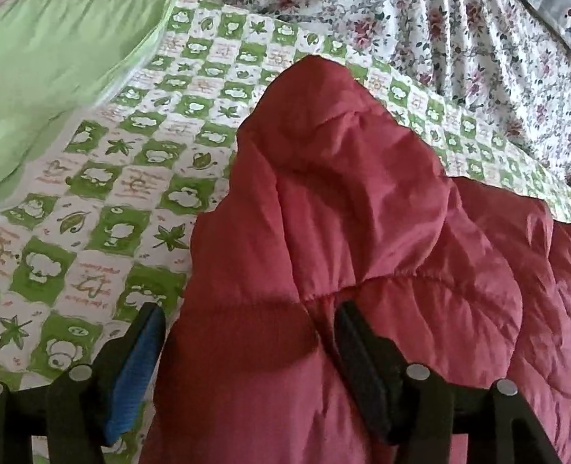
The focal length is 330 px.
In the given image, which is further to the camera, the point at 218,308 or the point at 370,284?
the point at 370,284

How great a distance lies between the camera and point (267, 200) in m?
0.158

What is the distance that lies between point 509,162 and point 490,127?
7.6cm

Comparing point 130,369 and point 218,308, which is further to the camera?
point 218,308

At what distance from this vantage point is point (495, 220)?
0.786 feet

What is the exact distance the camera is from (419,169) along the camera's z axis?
0.648 feet

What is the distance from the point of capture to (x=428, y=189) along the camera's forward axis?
0.189 metres

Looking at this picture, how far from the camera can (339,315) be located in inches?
4.28

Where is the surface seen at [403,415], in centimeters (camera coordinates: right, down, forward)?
(2.9, 4.4, 6.6)

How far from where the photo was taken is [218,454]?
0.264 ft

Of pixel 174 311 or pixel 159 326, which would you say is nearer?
pixel 159 326

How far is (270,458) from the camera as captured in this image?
83 millimetres

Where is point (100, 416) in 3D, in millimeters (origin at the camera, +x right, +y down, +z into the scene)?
(-41, 43, 58)

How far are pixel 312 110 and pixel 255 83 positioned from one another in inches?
10.32

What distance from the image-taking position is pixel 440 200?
0.190m

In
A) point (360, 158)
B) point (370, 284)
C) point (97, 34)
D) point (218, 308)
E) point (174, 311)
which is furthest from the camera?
point (97, 34)

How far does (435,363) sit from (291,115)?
0.158 m

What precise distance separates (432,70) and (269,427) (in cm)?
58.3

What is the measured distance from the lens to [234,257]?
0.137 metres

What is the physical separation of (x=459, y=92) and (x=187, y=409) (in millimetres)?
631

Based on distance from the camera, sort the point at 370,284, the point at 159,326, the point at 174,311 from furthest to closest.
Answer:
the point at 174,311
the point at 370,284
the point at 159,326

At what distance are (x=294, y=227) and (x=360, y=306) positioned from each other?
4.8 cm

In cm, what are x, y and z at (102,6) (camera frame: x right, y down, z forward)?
(-28.7, -37.0, 37.6)
